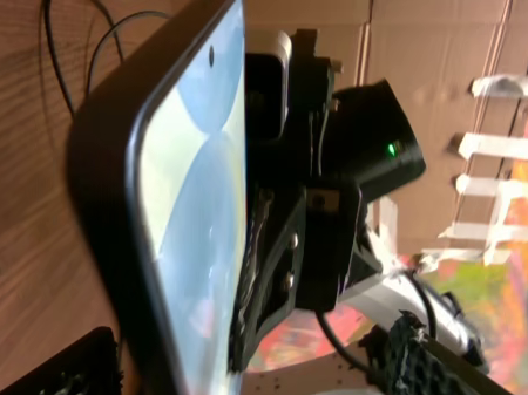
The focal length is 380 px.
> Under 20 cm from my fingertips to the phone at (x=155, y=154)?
yes
